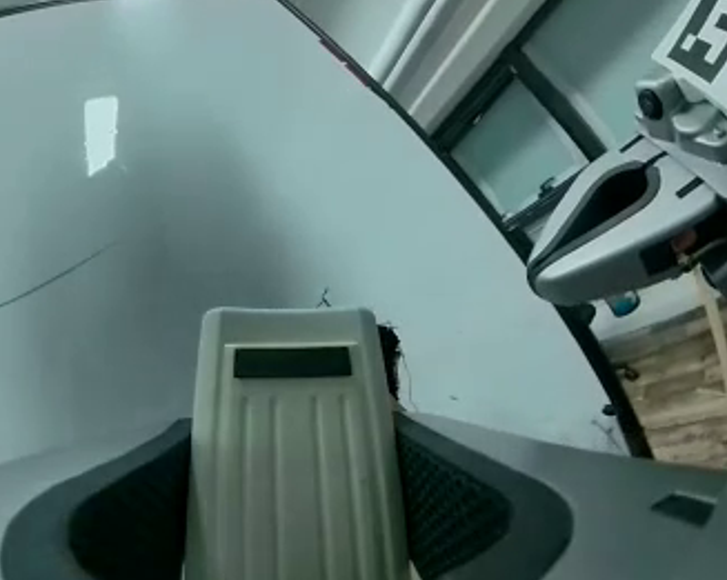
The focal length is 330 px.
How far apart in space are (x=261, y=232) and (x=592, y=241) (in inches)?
8.94

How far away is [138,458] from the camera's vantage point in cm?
5.8

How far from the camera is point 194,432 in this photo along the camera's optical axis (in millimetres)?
75

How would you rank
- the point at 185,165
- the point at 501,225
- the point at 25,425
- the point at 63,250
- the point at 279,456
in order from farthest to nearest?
the point at 501,225 > the point at 185,165 > the point at 63,250 > the point at 25,425 > the point at 279,456

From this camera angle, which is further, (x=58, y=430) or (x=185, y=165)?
(x=185, y=165)

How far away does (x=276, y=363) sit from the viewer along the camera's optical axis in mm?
87

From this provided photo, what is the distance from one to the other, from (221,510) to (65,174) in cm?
27.4

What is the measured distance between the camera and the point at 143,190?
220mm

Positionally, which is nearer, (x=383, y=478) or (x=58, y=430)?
(x=383, y=478)

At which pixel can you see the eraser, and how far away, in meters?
[294,525], 0.070 meters

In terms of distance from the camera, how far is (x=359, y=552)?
70 mm

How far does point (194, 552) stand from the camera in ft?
0.210

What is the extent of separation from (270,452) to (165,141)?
29.1 cm

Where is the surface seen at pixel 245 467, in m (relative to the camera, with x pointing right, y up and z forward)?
(-0.027, -0.044, 0.074)

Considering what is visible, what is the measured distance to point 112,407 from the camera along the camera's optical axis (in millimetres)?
156

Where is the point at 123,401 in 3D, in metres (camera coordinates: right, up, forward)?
(-0.138, -0.070, 0.161)

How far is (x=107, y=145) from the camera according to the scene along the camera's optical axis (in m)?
0.217

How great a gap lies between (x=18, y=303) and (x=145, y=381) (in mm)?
101
